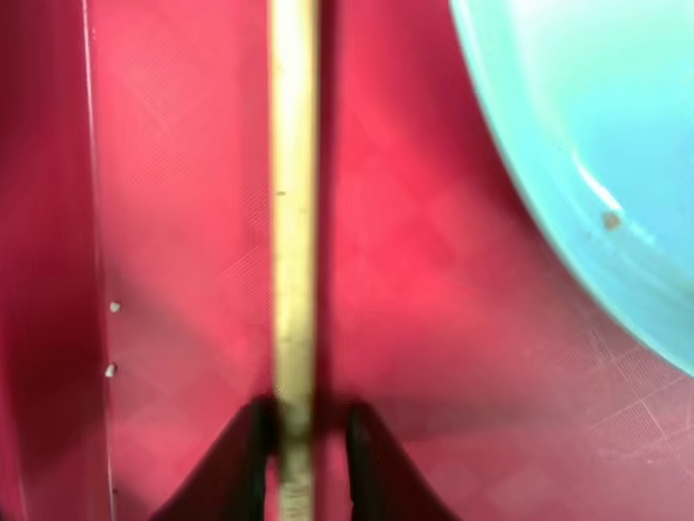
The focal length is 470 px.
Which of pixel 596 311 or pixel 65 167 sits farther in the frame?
pixel 596 311

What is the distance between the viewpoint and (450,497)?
0.361 ft

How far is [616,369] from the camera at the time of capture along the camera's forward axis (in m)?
0.10

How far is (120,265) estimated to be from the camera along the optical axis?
0.09 meters

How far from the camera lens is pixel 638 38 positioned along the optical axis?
75mm

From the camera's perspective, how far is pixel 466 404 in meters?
0.10

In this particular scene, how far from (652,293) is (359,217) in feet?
0.17

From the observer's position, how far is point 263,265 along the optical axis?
0.09m

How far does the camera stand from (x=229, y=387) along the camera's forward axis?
96 millimetres

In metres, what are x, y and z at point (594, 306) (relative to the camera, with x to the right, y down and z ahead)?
(0.048, 0.009, 0.095)

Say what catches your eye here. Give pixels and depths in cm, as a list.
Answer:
- round plate (657, 174): 8.2 cm
- red serving tray (181, 217): 8.2 cm
- thin wooden stick (292, 217): 7.9 cm

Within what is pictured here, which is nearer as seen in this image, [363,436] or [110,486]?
[363,436]

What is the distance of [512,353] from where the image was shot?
3.86 inches

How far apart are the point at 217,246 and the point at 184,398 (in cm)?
3.5

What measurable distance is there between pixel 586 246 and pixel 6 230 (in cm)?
9.5

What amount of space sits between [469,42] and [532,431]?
0.08m

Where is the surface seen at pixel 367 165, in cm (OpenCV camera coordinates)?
(0.3, -1.6, 8.2)

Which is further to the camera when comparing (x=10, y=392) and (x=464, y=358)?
(x=464, y=358)
